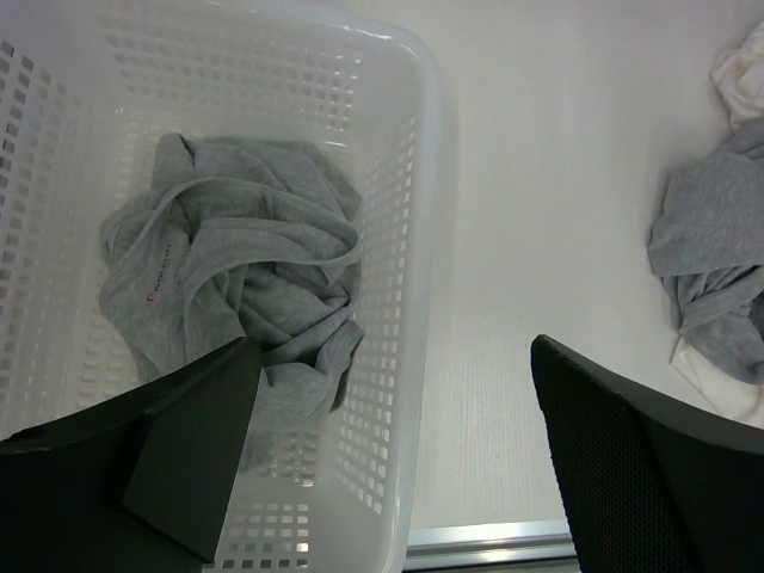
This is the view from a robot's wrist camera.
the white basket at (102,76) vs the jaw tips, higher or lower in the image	Higher
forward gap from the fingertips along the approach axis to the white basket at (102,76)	23.1 centimetres
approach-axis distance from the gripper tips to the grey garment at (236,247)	10.7 centimetres
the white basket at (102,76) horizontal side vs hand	Left
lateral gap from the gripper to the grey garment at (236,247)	8.9 centimetres left
